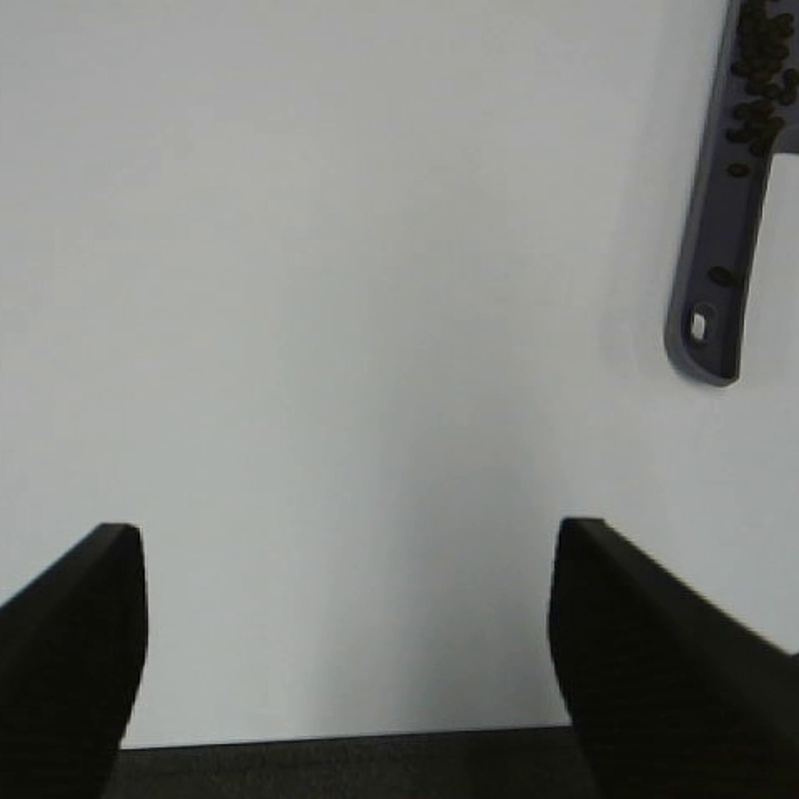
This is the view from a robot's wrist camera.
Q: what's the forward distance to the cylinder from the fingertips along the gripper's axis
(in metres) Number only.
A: not in this picture
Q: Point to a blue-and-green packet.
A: blue-and-green packet not visible
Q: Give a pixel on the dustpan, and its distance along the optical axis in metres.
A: x=723, y=283, 0.383 m
